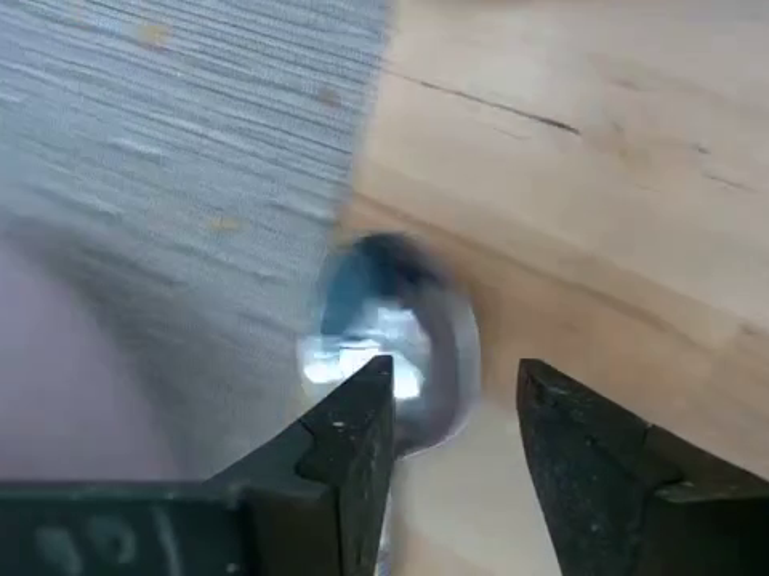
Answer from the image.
gap fingertips the spoon:
0.8 inches
